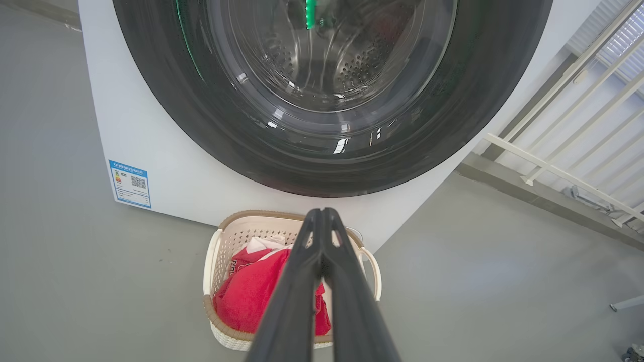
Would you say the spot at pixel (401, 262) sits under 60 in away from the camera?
yep
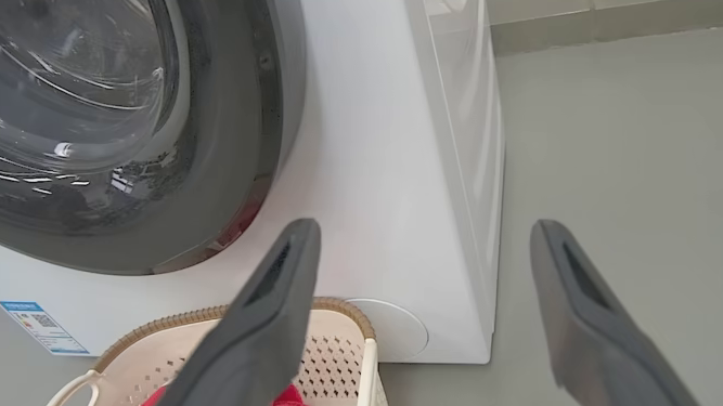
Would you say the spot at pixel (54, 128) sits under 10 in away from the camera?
nope
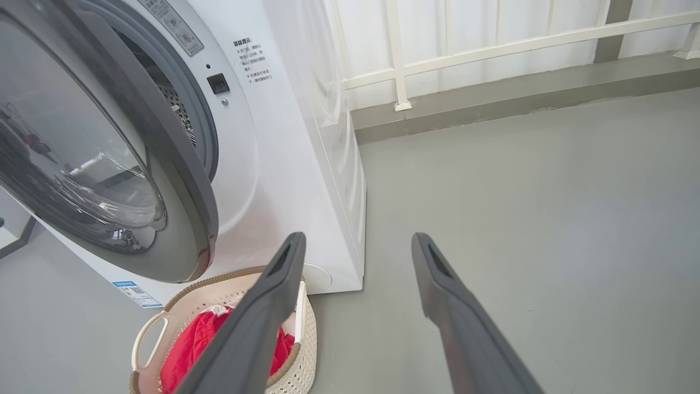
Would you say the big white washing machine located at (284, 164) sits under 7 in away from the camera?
nope
